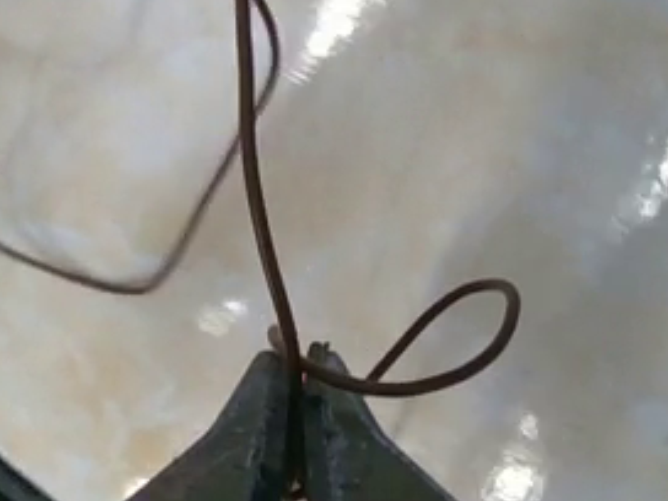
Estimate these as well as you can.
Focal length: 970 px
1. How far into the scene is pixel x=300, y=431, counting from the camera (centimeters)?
11.1 cm.
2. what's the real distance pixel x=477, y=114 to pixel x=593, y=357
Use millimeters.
50 mm.
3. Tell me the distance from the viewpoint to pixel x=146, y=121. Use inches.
8.6 in.
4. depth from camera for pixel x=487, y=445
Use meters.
0.189 m.
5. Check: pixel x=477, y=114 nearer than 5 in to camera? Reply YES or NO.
NO.
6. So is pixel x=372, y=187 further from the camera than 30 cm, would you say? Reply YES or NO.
NO.
